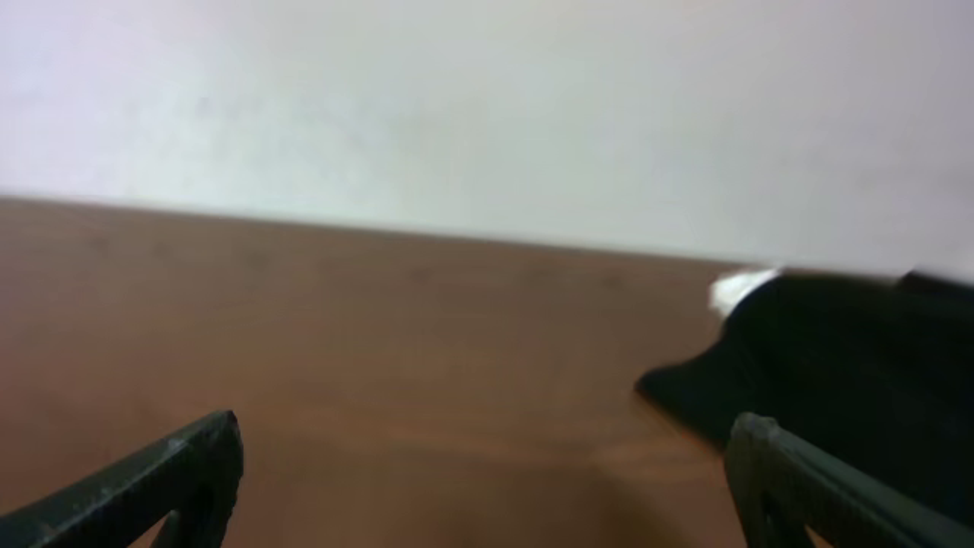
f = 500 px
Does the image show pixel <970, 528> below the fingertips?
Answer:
yes
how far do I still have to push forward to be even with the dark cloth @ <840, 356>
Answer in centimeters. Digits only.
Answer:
27.1
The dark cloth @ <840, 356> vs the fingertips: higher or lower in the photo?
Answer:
higher
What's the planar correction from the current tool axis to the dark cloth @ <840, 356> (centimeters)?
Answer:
29.6 to the right; 16.2 down
